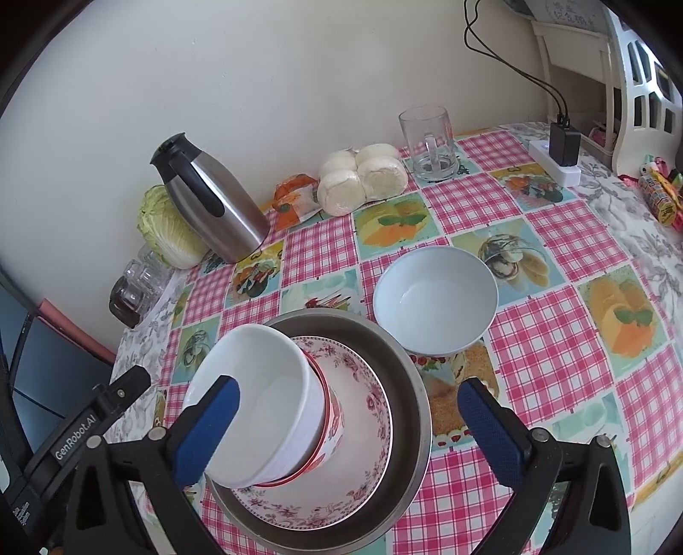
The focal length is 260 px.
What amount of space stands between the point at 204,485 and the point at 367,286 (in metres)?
0.35

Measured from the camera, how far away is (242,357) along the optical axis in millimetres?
199

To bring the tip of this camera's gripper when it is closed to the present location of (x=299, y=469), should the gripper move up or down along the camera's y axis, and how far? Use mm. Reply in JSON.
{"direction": "down", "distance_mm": 69}

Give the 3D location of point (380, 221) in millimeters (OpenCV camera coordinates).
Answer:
(50, -117, 374)

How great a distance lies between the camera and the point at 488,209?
310 millimetres

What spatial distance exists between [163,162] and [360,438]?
18.83 inches

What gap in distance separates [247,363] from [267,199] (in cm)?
51.1

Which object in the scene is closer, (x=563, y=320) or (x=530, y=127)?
(x=563, y=320)

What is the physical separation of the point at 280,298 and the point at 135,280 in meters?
0.44

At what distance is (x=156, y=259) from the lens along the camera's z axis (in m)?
0.54

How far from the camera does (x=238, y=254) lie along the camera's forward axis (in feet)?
1.54

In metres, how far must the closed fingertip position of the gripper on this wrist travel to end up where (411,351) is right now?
0.09

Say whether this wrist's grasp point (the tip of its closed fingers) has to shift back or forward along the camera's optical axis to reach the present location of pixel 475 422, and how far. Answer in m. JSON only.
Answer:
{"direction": "back", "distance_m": 0.042}

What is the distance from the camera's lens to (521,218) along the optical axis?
0.28 m

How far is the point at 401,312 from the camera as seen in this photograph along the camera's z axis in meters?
0.25

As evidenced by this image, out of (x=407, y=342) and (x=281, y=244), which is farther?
(x=281, y=244)

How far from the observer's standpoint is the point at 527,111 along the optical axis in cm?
40.6

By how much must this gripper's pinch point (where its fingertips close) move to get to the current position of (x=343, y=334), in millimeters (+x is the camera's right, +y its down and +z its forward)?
(-4, -6, 106)

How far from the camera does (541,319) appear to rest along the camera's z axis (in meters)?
0.21

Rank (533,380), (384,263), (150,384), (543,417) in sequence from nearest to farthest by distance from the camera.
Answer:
(150,384) < (543,417) < (533,380) < (384,263)

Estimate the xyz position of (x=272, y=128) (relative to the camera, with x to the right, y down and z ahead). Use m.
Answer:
(-0.157, -0.369, 0.459)

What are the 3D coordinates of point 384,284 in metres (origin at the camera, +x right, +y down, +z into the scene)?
(0.037, -0.016, 0.252)

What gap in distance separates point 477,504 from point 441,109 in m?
0.51

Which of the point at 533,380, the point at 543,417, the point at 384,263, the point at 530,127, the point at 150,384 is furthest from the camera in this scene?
the point at 530,127

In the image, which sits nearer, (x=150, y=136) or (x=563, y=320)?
(x=563, y=320)

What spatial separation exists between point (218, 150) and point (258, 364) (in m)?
0.52

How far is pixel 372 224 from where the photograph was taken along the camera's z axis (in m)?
0.38
